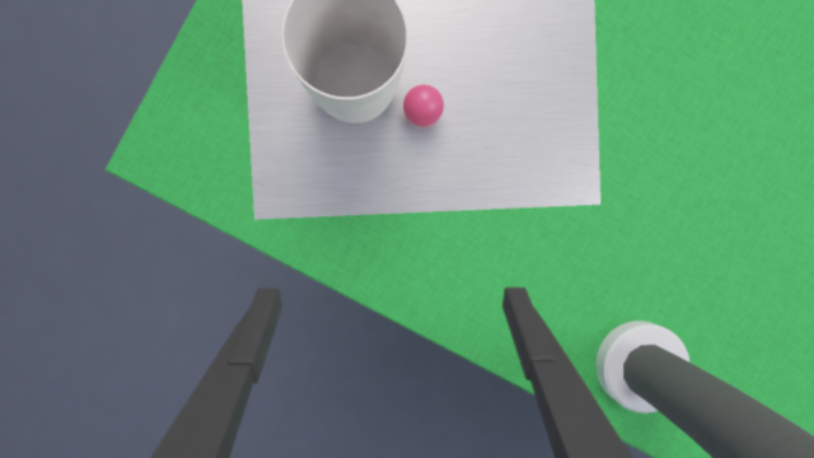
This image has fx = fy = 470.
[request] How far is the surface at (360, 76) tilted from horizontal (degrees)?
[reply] 0
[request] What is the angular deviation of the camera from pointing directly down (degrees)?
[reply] 4
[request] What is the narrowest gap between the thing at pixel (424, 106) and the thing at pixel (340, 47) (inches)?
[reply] 0.4
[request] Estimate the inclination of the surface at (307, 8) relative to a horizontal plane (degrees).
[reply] 89
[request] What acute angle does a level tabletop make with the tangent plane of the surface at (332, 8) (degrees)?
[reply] 88
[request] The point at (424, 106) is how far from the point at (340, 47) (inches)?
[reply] 4.3
